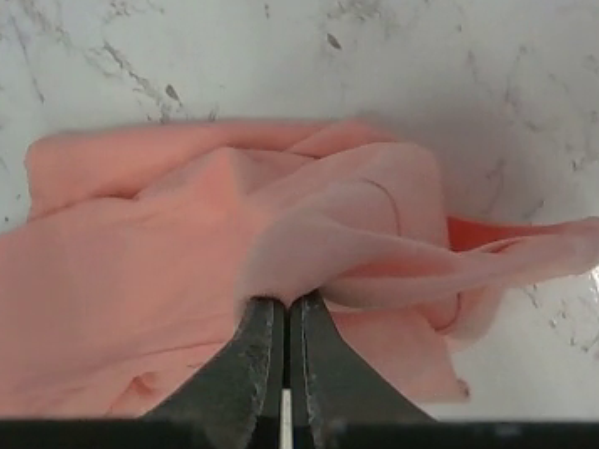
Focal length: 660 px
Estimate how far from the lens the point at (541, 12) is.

15.5 inches

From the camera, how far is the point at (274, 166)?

17.4 inches

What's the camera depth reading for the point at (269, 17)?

17.9 inches

